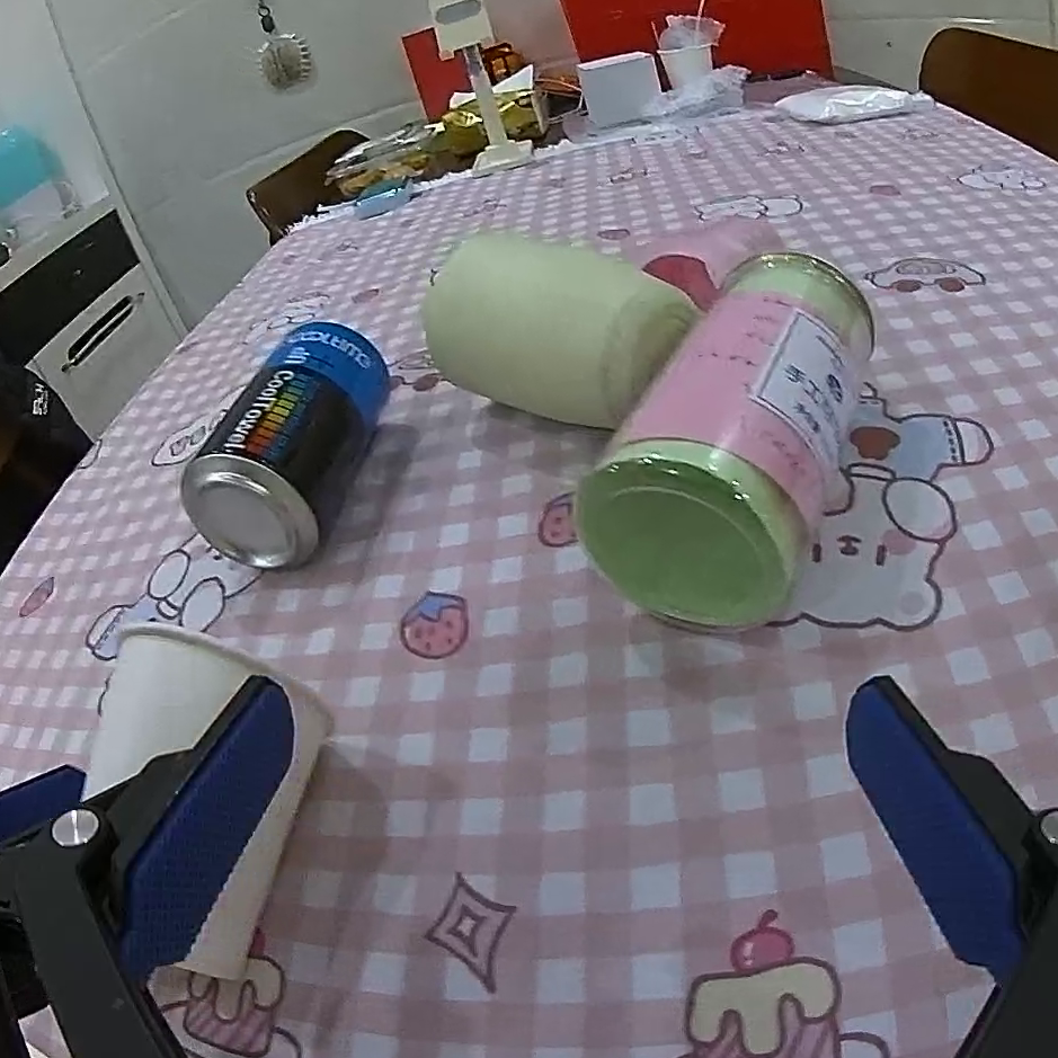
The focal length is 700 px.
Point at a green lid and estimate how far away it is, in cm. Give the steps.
Position in the image: (698, 540)
Edge pixels: (578, 495), (797, 568)
Size in pixels = √((797 − 578)² + (568 − 495)²) = 231 px
Physical size ≈ 6.5 cm
Distance from the camera = focal length × physical size / size in pixels = 700 × 6.5 / 231 = 19.7 cm
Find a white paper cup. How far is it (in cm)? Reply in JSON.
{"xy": [172, 682], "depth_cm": 15.3}
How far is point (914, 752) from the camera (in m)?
0.088
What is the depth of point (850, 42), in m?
1.060
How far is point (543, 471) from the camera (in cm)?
29.8
